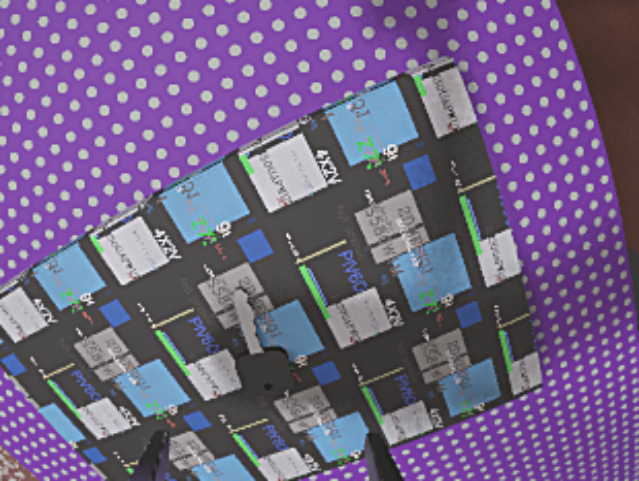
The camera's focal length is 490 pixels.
(1) Tell me how far into the scene the book located at (x=326, y=277) sits, measured from the camera. Round it.
Solution: approximately 8 inches
(2) How far does point (x=341, y=65) lie from the point of view of this shot? Round it.
Solution: approximately 7 inches
(3) Could you estimate how far the key located at (x=260, y=360) is from the camera? Round it.
Solution: approximately 8 inches
(4) I need to know which is nearer the camera, point (x=250, y=56) or point (x=260, y=312).
Solution: point (x=250, y=56)
(5) how far away is point (x=58, y=93) from the camera in this shot
Round it.
Solution: approximately 7 inches
(6) please estimate depth for point (x=93, y=302)
Round it.
Solution: approximately 7 inches
(7) how far away is point (x=11, y=304) from the camera in this shot
Round it.
Solution: approximately 7 inches
